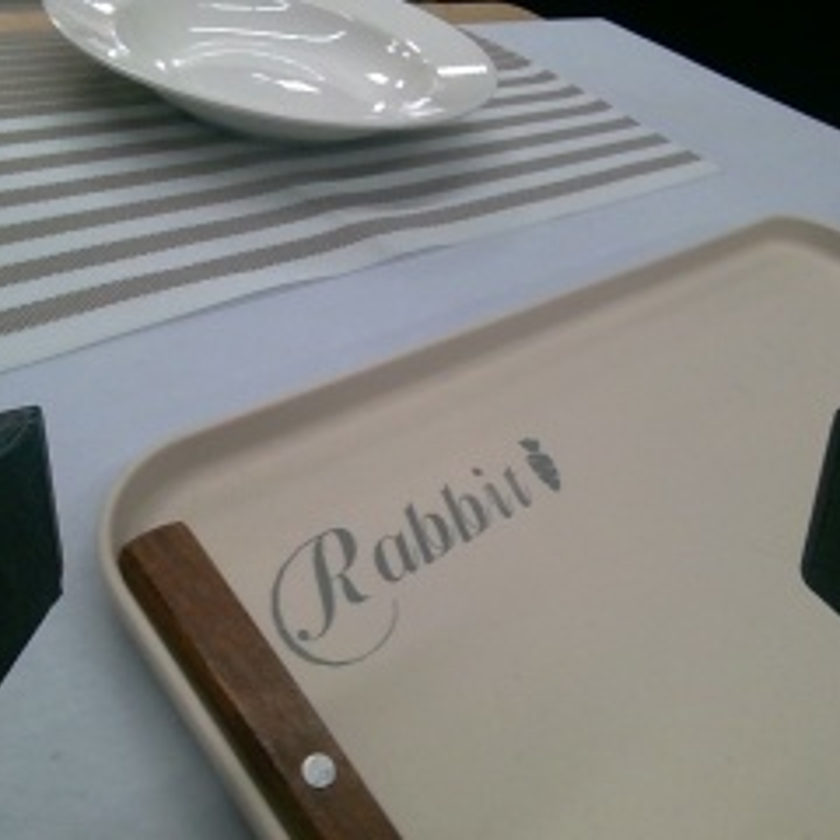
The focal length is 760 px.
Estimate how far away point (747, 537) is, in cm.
21.7
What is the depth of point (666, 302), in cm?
30.5
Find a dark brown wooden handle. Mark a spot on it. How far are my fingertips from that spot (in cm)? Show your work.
Where the fingertips would meet: at (418, 433), depth ≈ 11.2 cm
Dark brown wooden handle: at (253, 691), depth ≈ 14.3 cm
Forward = object depth - fingertip depth = 14.3 - 11.2 = 3.1 cm
Right of the fingertips ≈ -2.8 cm
Down from the fingertips ≈ 4.9 cm
Distance = √(forward² + right² + down²) = √(3.1² + (-2.8)² + 4.9²) = 6.4 cm
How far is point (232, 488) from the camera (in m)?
0.19
